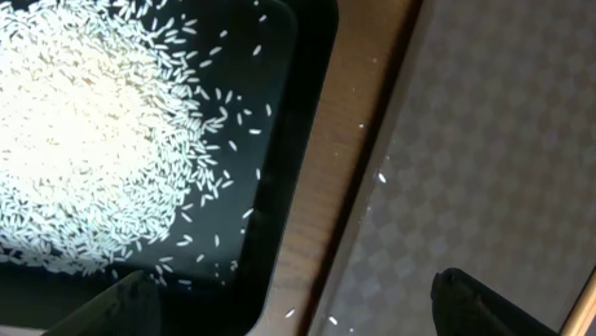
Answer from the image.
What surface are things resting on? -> They are resting on a brown, wood-like surface.
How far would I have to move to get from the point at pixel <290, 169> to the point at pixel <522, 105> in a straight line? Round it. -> approximately 16 centimetres
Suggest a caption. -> White grains heaped in a black tray
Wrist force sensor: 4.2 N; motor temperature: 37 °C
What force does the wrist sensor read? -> The wrist sensor reads 4.2 N.
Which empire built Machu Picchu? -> The Inca Empire
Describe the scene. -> A black tray holds a heap of small white grains that look like rice, with some scattered around the pile. To its right is a grey-brown object with a checkered pattern, and a few stray grains lie outside the tray. Two dark gripper fingers show at the bottom edge.
